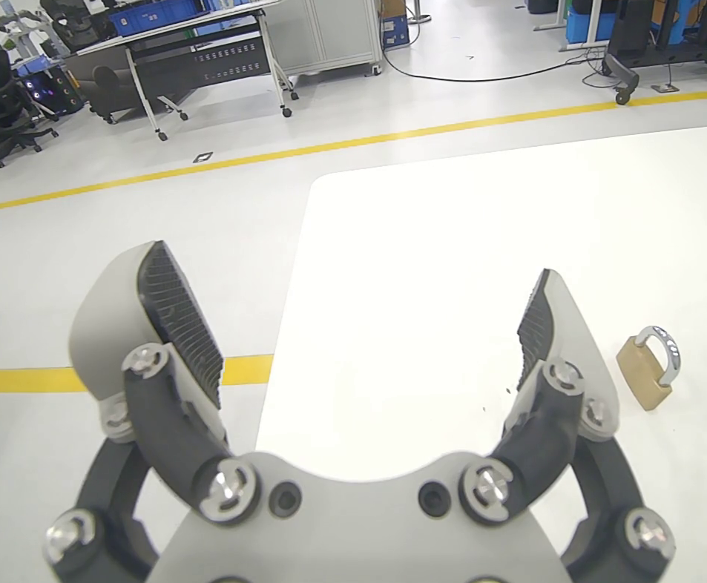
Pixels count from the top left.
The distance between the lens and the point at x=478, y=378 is 29.8 cm.
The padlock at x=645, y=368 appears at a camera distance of 24.3 cm.
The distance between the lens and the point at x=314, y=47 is 291.1 cm.
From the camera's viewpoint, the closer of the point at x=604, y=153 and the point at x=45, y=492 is the point at x=604, y=153.
